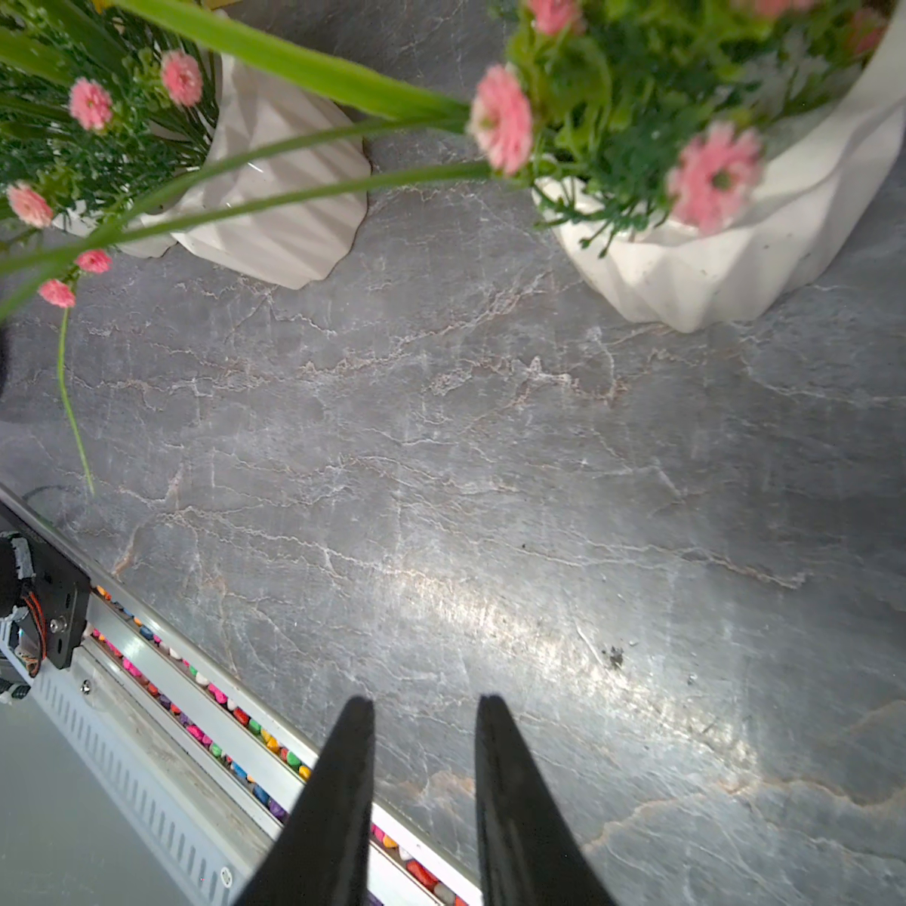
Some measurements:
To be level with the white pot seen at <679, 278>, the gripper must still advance 69 millimetres.
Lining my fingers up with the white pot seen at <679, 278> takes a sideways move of 64 millimetres right.
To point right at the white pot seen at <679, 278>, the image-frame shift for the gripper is up.
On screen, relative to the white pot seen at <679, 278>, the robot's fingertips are lower.
